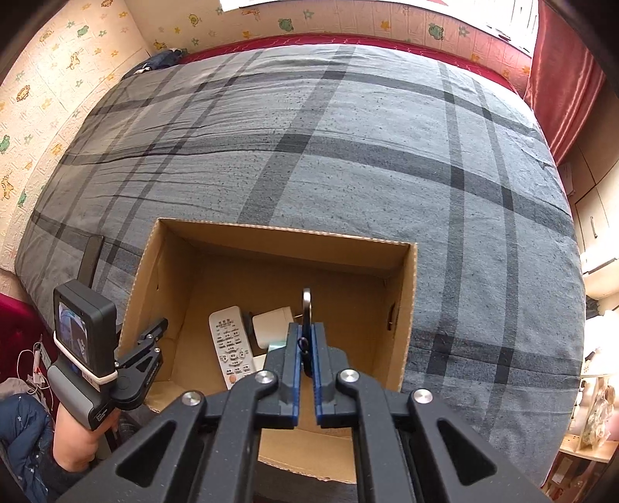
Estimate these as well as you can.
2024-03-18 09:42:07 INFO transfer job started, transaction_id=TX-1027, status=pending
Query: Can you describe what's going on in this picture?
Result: The camera looks down past a dark gripper at a bed with a grey plaid cover, where an open cardboard box holds a white remote and a few other small items. On the left, a hand is by another dark device with a small screen strapped to it. Patterned wallpaper, a reddish curtain and some shelves are visible around the edges of the room.
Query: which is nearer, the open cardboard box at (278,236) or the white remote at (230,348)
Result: the open cardboard box
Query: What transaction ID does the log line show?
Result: The transaction ID is TX-1027.
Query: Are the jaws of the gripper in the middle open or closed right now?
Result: The gripper's jaws look closed or very nearly closed.
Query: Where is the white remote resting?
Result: The white remote is inside the open cardboard box.
